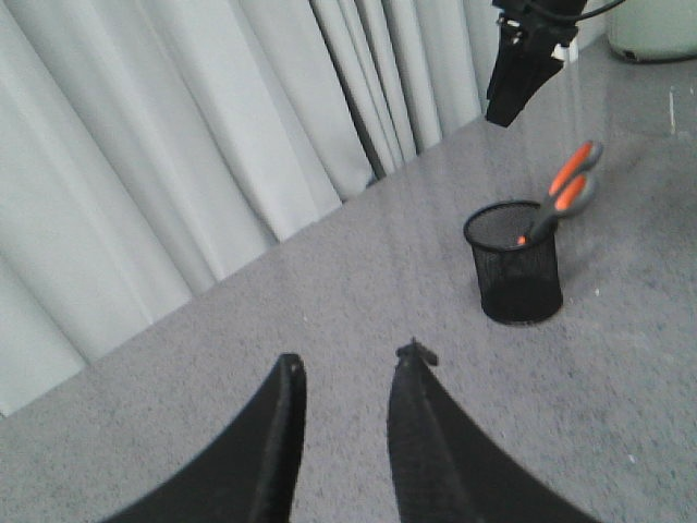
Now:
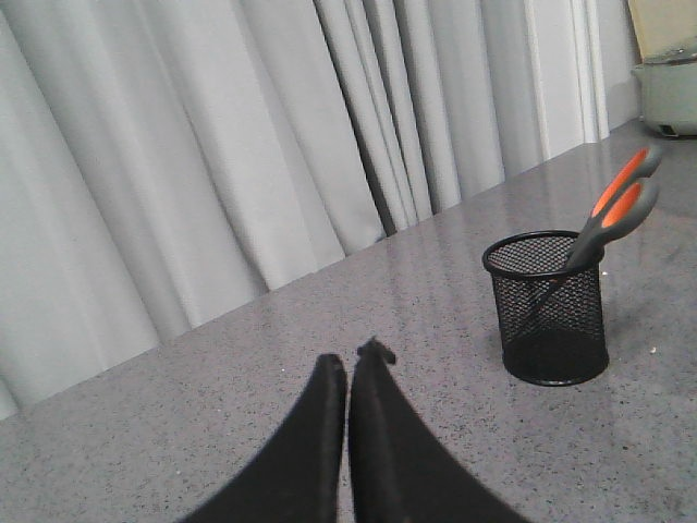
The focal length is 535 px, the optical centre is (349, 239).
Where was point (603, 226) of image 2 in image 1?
[557, 207]
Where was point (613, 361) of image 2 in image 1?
[566, 302]
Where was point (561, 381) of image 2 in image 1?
[525, 321]
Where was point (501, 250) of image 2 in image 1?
[477, 220]
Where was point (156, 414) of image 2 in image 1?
[207, 362]
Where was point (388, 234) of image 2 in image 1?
[378, 177]
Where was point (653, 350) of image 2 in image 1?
[597, 291]
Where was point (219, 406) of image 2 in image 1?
[258, 353]
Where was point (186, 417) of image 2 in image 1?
[234, 364]
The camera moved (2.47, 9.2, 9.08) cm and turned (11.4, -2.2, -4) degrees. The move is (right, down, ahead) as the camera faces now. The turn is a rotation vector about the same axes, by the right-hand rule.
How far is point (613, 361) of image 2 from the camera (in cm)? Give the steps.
Same point in image 1: (566, 302)
Lens distortion: small
Corrected for the turn = (566, 302) rotated by (-11.4, 2.2, 4) degrees = (592, 433)
Parallax in y = 433 - 361 = 72 px
Pixels from centre = 433 - 239 = 194 px
Depth = (focal length × move down - pixels from centre × move ahead) / parallax = (535 × 9.2 - 194 × 9.08) / 72 = (4922 - 1761.52) / 72 = 3160.48 / 72 = 43.9 cm
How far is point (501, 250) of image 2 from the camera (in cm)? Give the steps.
Same point in image 1: (477, 220)
Lens distortion: small
Corrected for the turn = (477, 220) rotated by (-11.4, 2.2, 4) degrees = (498, 338)
Parallax in y = 338 - 250 = 88 px
Pixels from centre = 338 - 239 = 99 px
Depth = (focal length × move down - pixels from centre × move ahead) / parallax = (535 × 9.2 - 99 × 9.08) / 88 = (4922 - 898.92) / 88 = 4023.08 / 88 = 45.7 cm
